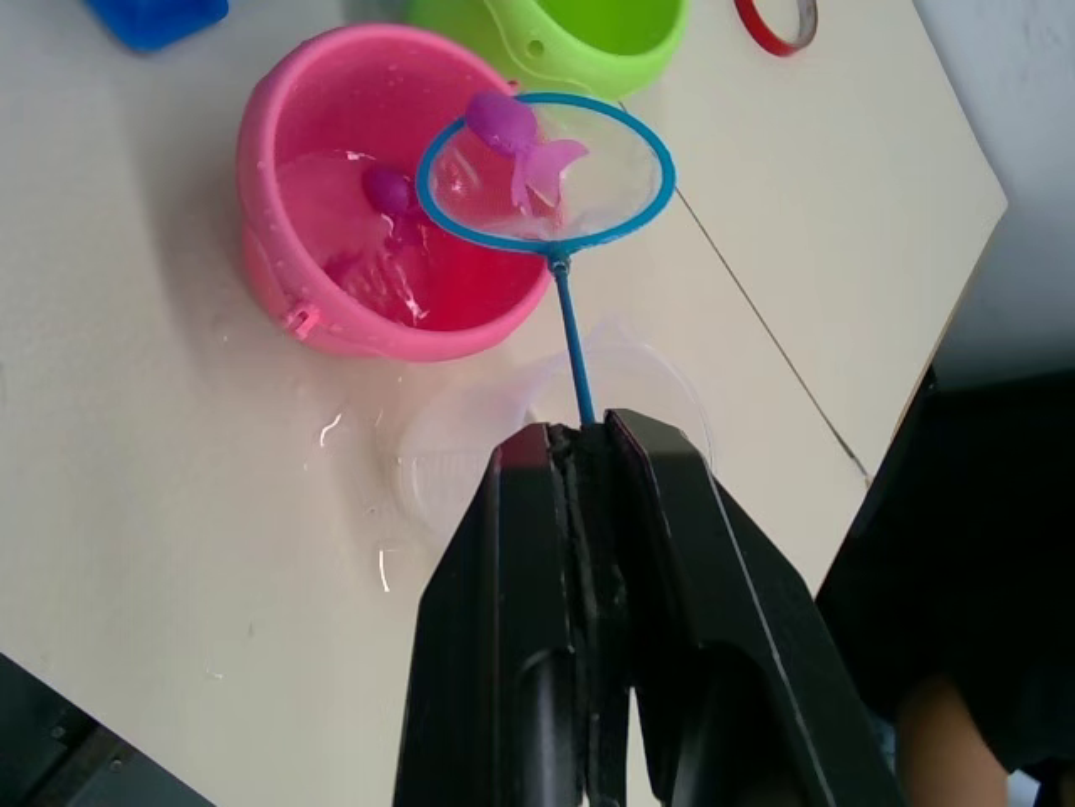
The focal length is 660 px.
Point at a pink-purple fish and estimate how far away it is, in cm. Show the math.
Pixel: (501, 121)
Opposite edges: (466, 116), (560, 183)
Size in the image = √((560 - 466)² + (183 - 116)²) = 115 px
Actual size ≈ 3.5 cm
Distance = focal length × actual size / size in the image = 660 × 3.5 / 115 = 20.1 cm
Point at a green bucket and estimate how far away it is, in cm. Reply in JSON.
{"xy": [629, 58], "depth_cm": 27.1}
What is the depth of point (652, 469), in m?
0.072
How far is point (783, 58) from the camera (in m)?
0.483
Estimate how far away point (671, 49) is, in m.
0.281
